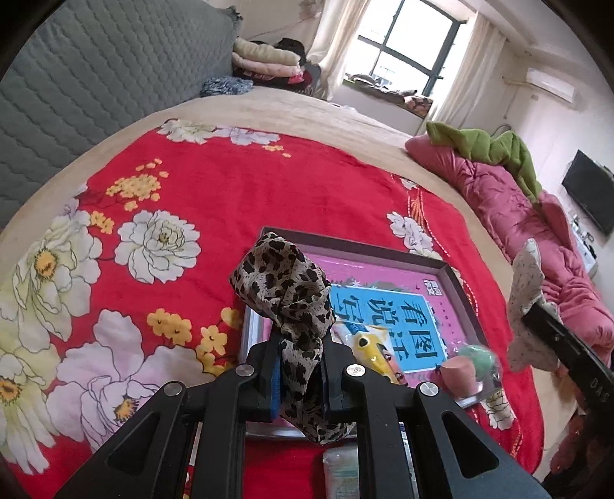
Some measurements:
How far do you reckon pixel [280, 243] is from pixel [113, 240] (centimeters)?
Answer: 22.8 cm.
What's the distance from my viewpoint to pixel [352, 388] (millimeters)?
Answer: 71 mm.
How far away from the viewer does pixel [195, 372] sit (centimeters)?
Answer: 16.6 cm.
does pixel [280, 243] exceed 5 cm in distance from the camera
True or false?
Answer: True.
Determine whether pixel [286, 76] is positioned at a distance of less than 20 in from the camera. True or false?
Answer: False.
